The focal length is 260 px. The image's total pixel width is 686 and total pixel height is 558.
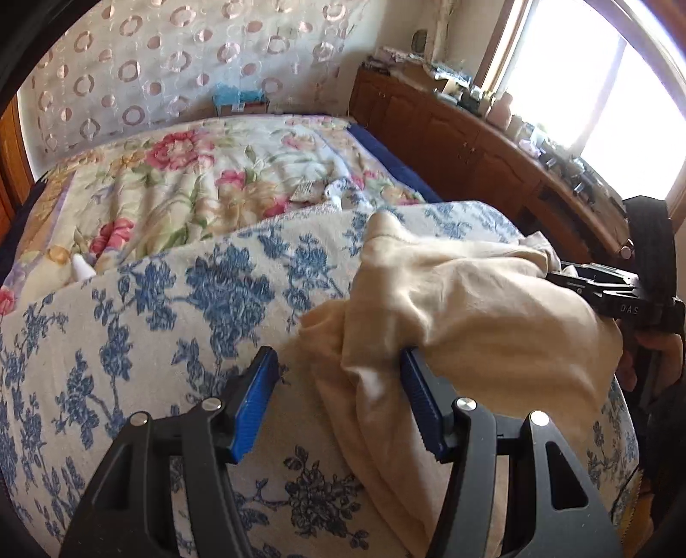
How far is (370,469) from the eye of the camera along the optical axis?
3.70 inches

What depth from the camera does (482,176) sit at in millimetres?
1057

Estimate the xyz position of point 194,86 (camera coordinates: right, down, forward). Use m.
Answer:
(-0.874, -1.192, 1.056)

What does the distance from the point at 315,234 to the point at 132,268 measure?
13.2cm

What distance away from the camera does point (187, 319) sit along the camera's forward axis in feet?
0.413

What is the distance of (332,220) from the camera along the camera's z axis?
19.9cm

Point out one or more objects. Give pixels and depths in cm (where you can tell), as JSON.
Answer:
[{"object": "pink-rose quilt", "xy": [180, 180], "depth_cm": 57.4}, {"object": "small garment", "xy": [450, 300], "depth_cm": 12.0}, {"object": "bright window", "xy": [600, 86]}, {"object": "blue-flowered cover", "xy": [171, 322], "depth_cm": 12.2}]

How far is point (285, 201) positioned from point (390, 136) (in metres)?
1.235

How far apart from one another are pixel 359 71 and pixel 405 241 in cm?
203.0

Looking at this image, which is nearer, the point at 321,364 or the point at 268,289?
the point at 321,364

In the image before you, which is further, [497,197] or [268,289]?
[497,197]

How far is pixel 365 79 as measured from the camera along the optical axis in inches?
57.25

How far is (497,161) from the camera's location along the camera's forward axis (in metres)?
0.958

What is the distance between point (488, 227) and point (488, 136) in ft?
3.523

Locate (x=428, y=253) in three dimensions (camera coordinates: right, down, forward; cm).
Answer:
(4.6, -1.6, 13.3)

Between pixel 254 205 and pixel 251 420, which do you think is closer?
pixel 251 420

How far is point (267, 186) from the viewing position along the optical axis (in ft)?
2.101

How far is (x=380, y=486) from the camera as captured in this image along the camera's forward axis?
3.55 inches
